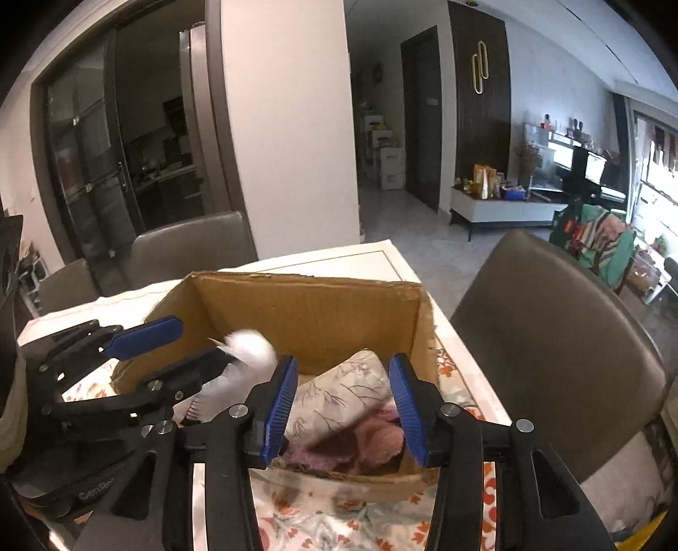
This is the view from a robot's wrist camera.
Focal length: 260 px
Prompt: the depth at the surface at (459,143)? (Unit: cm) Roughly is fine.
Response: Its depth is about 187 cm.

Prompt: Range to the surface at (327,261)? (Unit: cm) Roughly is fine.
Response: 52 cm.

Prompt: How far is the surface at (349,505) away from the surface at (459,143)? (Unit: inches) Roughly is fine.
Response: The distance is about 98 in.

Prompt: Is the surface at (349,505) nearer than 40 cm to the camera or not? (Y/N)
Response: Y

